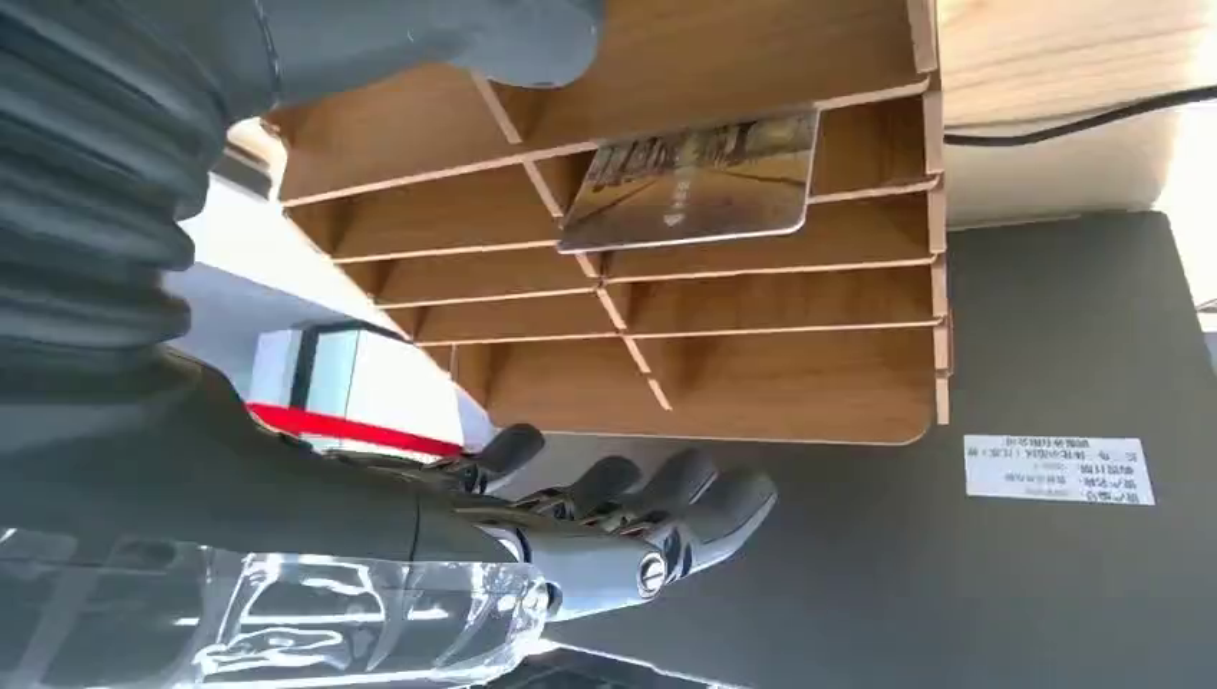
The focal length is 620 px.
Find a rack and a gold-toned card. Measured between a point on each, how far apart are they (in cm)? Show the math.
Rack: at (748, 373), depth ≈ 25.4 cm
Gold-toned card: at (696, 180), depth ≈ 13.9 cm
Difference in the image plane ≈ 6.1 cm
Depth difference = 25.4 − 13.9 = 11.5 cm
Straight-line distance = √(difference in the image plane² + depth difference²) = √(6.1² + 11.5²) = 13.0 cm
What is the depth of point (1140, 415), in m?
0.264
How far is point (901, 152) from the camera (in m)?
0.151
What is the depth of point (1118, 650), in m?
0.227
